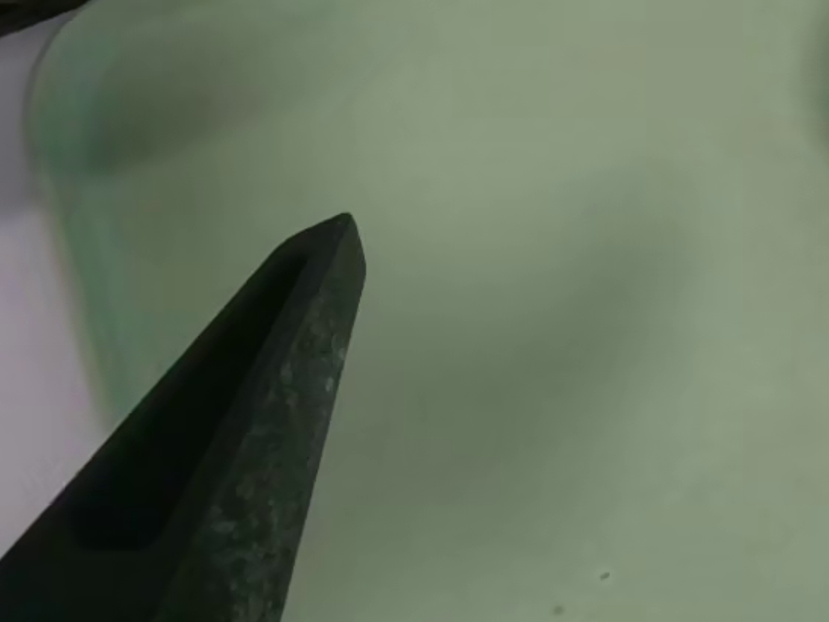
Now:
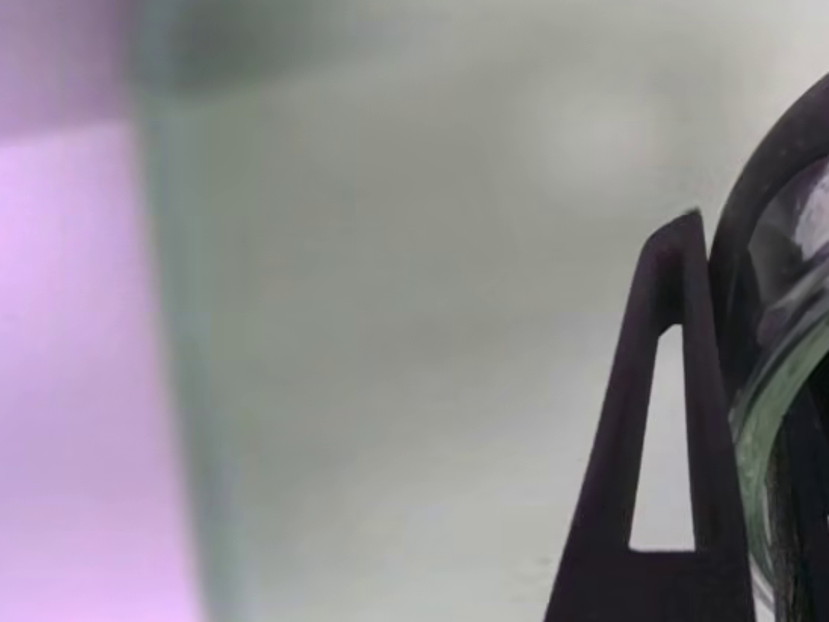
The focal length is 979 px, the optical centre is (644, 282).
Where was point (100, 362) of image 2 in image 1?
[46, 465]
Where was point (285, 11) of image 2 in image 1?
[195, 69]
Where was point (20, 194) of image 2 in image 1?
out of view
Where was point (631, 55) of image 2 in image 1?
[559, 57]
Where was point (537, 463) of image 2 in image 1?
[526, 498]
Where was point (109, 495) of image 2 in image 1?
hidden
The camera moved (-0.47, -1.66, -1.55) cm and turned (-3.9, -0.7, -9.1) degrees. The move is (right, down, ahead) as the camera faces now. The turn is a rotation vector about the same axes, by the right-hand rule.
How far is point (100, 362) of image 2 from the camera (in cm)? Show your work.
Match in image 1: (46, 465)
Lens distortion: small
Without the rotation = (46, 465) rotated by (3.9, 0.7, 9.1) degrees = (51, 302)
Disparity in y = 302 − 362 = -60 px
Pixels from centre = 302 − 282 = 20 px
Depth = (focal length × move down − pixels from centre × move ahead) ÷ disparity = (979 × (-1.66) − 20 × (-1.55)) ÷ (-60) = (-1625.14 − (-31)) ÷ (-60) = -1594.14 ÷ (-60) = 26.6 cm
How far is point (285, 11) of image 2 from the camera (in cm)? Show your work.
Match in image 1: (195, 69)
Lens distortion: small
Without the rotation = (195, 69) rotated by (3.9, 0.7, 9.1) degrees = (246, -69)
Disparity in y = -69 − 11 = -80 px
Pixels from centre = -69 − 282 = -351 px
Depth = (focal length × move down − pixels from centre × move ahead) ÷ disparity = (979 × (-1.66) − (-351) × (-1.55)) ÷ (-80) = (-1625.14 − 544.05) ÷ (-80) = -2169.19 ÷ (-80) = 27.1 cm
